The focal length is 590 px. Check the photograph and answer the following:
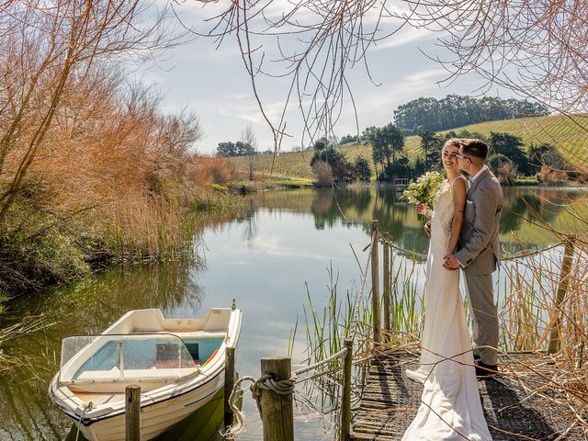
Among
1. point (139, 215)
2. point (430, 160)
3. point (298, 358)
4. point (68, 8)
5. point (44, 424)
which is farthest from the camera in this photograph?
point (430, 160)

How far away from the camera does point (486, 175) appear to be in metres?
4.62

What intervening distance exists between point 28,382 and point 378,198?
39.8 metres

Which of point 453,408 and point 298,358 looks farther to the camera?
point 298,358

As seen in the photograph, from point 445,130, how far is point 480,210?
242 feet

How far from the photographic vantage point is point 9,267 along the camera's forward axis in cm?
1277

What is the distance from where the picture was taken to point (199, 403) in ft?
21.7

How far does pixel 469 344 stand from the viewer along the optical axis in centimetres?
454

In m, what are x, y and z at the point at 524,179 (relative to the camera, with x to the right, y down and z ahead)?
(12.57, -2.23, 32.28)

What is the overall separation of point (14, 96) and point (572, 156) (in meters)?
9.48

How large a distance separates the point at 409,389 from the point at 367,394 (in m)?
0.36

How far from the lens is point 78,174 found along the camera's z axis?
1259 cm

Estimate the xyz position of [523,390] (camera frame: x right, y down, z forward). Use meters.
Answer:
(1.81, 1.35, 4.68)

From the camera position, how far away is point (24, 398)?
7.48m

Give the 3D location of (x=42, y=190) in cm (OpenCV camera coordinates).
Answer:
(-533, -63, 1253)

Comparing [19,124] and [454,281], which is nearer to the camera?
[454,281]

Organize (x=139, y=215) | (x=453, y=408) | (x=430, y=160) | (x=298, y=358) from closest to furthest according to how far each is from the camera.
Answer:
(x=453, y=408) < (x=298, y=358) < (x=139, y=215) < (x=430, y=160)

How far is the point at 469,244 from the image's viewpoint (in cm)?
455

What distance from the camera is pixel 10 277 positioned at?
12.7 m

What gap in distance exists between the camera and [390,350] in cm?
557

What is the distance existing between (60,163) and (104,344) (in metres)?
6.61

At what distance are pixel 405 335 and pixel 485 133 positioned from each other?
150ft

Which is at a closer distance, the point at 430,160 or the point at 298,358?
the point at 298,358
